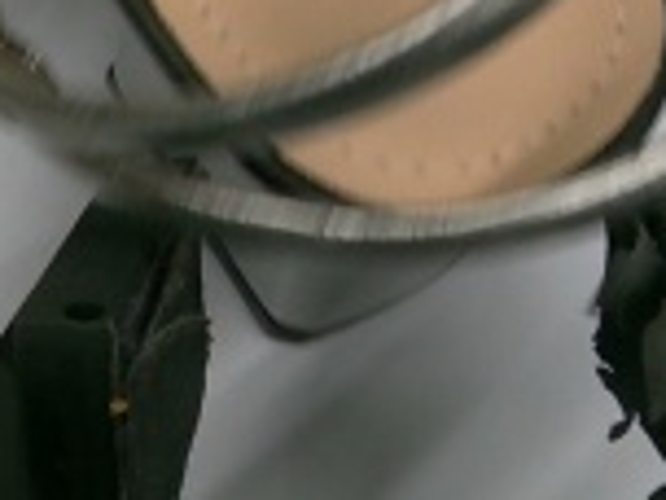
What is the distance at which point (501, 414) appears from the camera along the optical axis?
137 mm

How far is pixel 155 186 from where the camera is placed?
7.5cm

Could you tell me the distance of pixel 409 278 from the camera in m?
0.14

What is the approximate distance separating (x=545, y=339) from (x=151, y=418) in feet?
0.25

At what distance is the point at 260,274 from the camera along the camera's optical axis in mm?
136

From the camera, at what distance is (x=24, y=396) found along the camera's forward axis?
71mm

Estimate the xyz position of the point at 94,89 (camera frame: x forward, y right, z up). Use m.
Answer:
(0.145, -0.037, 0.025)

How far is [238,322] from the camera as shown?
137 millimetres

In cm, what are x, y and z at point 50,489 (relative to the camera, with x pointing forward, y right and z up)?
(7.4, -2.2, -1.8)

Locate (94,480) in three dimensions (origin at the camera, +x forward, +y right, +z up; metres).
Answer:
(0.074, -0.018, -0.017)

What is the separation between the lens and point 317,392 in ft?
0.44

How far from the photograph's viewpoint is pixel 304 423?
13.4 centimetres

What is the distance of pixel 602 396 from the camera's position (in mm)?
139
